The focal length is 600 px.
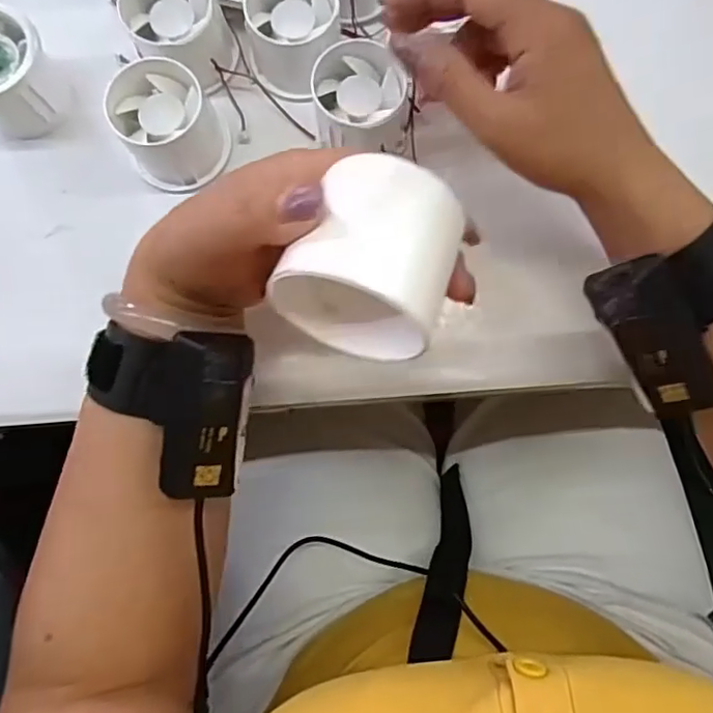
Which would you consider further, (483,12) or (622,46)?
(622,46)

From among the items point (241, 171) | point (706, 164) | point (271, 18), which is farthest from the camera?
point (706, 164)

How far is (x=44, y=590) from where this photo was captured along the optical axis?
0.933ft

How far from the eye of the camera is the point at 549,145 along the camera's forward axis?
238 mm

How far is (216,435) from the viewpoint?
25.1cm

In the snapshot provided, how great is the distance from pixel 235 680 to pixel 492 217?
13.63 inches

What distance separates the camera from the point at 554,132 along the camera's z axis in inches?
9.27

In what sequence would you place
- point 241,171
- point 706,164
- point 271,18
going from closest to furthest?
point 241,171 < point 271,18 < point 706,164

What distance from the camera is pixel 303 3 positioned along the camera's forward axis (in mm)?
319

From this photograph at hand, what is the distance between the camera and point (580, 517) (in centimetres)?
46.7

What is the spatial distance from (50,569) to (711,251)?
12.66 inches

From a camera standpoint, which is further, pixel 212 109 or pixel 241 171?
pixel 212 109

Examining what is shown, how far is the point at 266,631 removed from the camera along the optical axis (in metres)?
0.43

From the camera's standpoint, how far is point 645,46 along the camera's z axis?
0.37 meters

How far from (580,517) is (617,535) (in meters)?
0.03

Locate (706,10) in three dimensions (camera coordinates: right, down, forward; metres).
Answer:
(0.221, -0.219, 0.352)

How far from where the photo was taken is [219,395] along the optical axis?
240 mm

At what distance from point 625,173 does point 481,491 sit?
1.020ft

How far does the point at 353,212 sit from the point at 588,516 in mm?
367

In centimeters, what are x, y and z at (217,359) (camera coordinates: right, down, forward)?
(-5.4, 0.0, 23.7)

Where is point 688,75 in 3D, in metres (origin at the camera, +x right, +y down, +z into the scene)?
(0.213, -0.181, 0.361)

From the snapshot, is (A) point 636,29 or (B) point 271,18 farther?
(A) point 636,29

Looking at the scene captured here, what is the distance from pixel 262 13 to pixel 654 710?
369 mm
